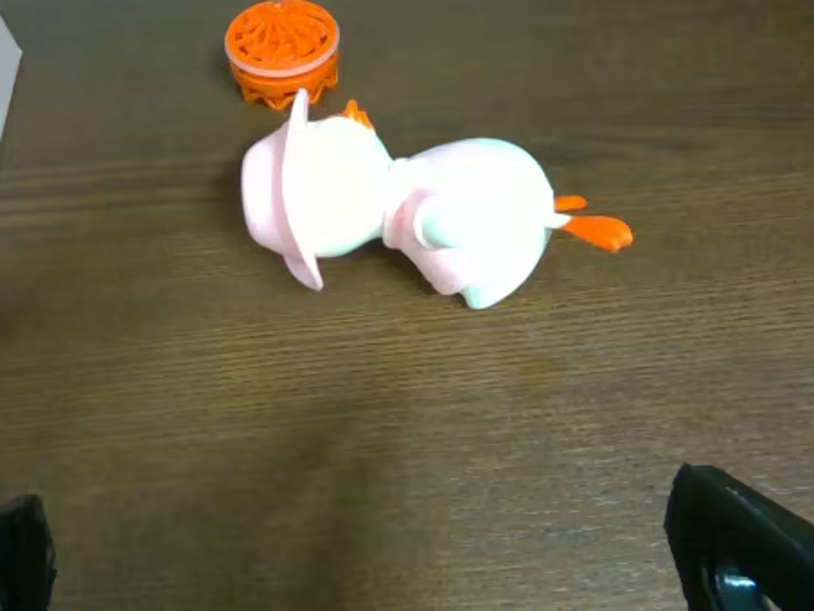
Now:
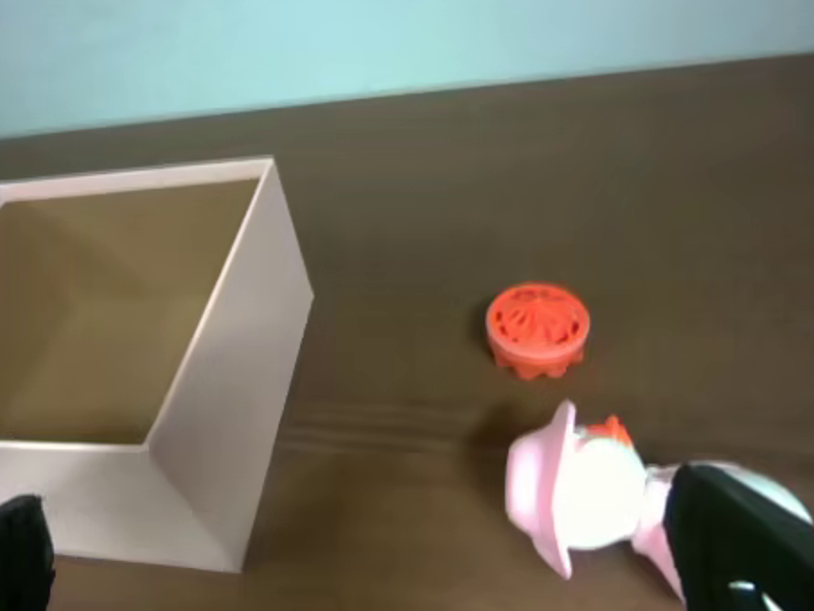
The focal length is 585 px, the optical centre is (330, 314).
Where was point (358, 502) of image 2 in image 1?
[88, 266]
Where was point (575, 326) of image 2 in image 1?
[323, 37]
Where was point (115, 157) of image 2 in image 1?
out of view
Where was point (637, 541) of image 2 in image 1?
[386, 234]
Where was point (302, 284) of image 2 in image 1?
out of view
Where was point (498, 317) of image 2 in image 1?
[238, 36]
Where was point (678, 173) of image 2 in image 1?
out of view
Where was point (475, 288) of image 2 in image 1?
[219, 24]
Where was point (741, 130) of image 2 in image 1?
out of view
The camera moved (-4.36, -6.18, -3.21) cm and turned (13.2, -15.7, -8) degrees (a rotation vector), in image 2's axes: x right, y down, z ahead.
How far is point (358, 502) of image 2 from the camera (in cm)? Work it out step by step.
In image 1: (88, 266)
Lens distortion: small
Corrected for the turn = (88, 266) rotated by (-13.2, 15.7, 8) degrees = (259, 380)
Disparity in y = 380 − 502 = -122 px
Pixels from centre = 380 − 314 = 66 px
Depth = (focal length × move down − pixels from centre × move ahead) / disparity = (585 × (-6.18) − 66 × (-3.21)) / (-122) = (-3615.3 − (-211.86)) / (-122) = -3403.44 / (-122) = 27.9 cm
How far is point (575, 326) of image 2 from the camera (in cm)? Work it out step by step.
In image 1: (323, 37)
Lens distortion: small
Corrected for the turn = (323, 37) rotated by (-13.2, 15.7, 8) degrees = (510, 193)
Disparity in y = 193 − 326 = -133 px
Pixels from centre = 193 − 314 = -121 px
Depth = (focal length × move down − pixels from centre × move ahead) / disparity = (585 × (-6.18) − (-121) × (-3.21)) / (-133) = (-3615.3 − 388.41) / (-133) = -4003.71 / (-133) = 30.1 cm
